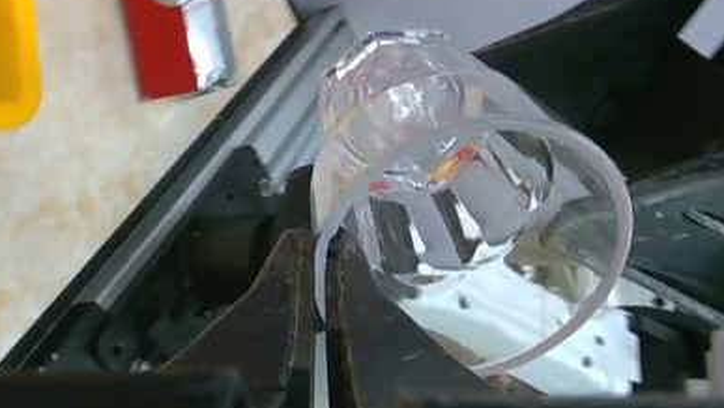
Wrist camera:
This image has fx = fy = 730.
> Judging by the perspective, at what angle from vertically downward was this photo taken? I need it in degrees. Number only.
61
